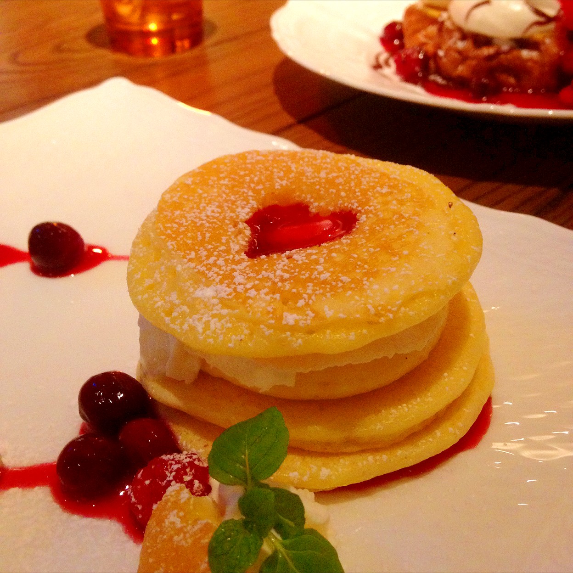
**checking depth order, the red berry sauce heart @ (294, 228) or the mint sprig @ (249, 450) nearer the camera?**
The mint sprig.

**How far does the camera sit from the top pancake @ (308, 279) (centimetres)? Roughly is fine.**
About 23 cm.

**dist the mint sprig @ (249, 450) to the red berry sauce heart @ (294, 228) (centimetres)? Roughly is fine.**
About 7 cm.

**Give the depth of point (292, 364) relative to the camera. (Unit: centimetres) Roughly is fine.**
About 23 cm.

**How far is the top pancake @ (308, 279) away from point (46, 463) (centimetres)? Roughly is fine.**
About 9 cm.

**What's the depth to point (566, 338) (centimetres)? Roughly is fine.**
About 27 cm.

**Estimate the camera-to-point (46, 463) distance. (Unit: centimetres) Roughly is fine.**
About 24 cm.

